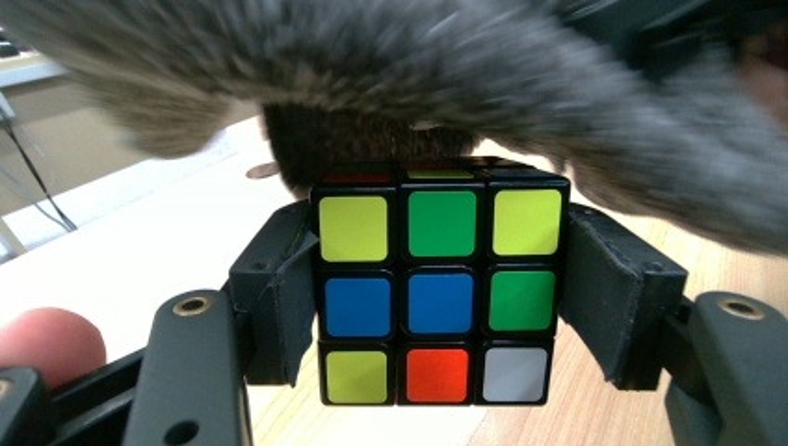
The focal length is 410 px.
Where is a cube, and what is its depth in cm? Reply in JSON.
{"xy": [439, 300], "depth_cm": 9.5}
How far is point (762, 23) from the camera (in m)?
0.09
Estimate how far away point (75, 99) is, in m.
1.29
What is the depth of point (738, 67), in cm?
9.0
